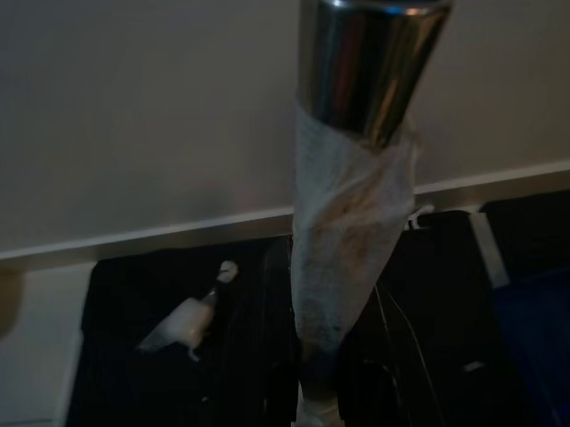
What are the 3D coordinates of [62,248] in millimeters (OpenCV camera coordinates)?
(-452, 72, 766)

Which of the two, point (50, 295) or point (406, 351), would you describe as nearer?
point (406, 351)

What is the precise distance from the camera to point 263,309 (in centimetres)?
6.8

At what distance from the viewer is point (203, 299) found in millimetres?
729

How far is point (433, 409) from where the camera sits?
5.8cm

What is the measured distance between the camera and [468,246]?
0.729m

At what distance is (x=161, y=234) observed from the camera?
739 millimetres

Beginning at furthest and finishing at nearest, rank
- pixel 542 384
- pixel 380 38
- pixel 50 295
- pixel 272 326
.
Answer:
pixel 50 295 > pixel 542 384 > pixel 272 326 > pixel 380 38

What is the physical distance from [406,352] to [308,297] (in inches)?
0.82

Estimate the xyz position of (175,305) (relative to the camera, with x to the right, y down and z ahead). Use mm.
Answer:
(-215, 182, 741)

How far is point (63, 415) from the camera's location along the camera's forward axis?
2.265 ft

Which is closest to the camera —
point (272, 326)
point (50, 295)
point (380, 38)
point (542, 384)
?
point (380, 38)

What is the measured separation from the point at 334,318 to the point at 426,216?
754 mm

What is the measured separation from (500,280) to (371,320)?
747 millimetres

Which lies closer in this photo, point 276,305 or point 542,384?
point 276,305

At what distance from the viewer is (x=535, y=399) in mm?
602

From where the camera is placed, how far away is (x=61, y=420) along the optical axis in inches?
27.03

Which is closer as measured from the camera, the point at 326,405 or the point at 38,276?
the point at 326,405

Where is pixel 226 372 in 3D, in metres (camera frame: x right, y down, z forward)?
(-0.010, 0.027, 0.063)

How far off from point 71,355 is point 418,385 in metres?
0.845

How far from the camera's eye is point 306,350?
0.066 meters

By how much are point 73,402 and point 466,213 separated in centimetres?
84.0

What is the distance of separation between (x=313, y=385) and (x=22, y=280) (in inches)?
37.70
